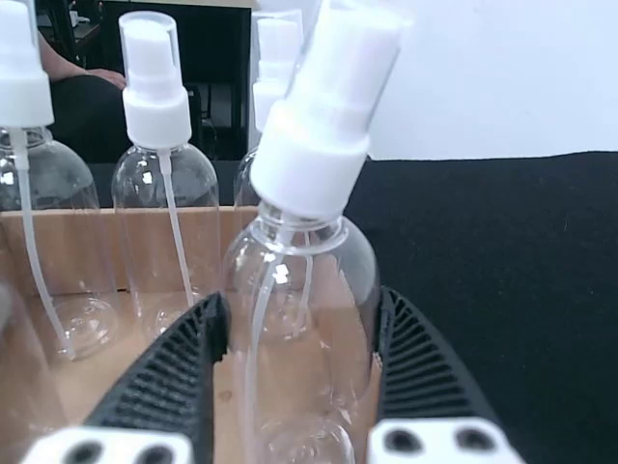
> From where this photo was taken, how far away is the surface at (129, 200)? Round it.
Somewhere near 18 centimetres.
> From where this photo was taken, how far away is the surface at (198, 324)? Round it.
Somewhere near 11 centimetres.
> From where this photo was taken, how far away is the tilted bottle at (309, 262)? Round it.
Somewhere near 11 centimetres.
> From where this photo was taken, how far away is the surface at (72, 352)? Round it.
Somewhere near 21 centimetres.
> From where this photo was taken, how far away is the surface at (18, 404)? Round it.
Somewhere near 18 centimetres.
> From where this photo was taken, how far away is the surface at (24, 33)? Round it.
Somewhere near 15 centimetres.
